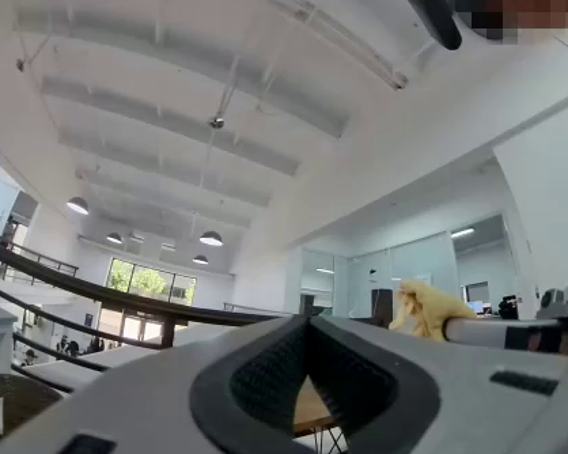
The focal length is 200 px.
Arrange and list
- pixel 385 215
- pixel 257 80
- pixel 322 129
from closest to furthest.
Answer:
pixel 257 80 → pixel 322 129 → pixel 385 215

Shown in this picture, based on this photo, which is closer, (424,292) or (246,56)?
(424,292)

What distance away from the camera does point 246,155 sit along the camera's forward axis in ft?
12.669

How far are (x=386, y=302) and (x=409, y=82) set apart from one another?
258.2 cm

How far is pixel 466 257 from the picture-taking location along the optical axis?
3723mm

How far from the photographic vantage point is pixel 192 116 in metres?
3.207

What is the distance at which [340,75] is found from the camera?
2.220 m

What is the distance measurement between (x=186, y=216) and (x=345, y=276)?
487.6 centimetres

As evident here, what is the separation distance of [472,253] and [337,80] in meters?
4.697

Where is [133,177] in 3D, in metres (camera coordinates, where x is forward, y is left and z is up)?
(4.567, 3.818, 1.206)

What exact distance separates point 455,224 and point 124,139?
21.576 feet

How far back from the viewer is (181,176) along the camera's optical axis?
14.848 ft

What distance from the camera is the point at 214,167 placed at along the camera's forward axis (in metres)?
4.371

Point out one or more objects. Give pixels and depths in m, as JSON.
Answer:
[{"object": "cloth", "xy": [431, 307], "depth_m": 0.167}]

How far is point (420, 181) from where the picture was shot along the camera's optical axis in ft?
5.647

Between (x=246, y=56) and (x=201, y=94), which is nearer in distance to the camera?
(x=246, y=56)

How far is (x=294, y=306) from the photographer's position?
3984 mm

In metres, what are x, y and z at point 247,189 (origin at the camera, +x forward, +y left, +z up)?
(5.164, 0.925, 0.948)
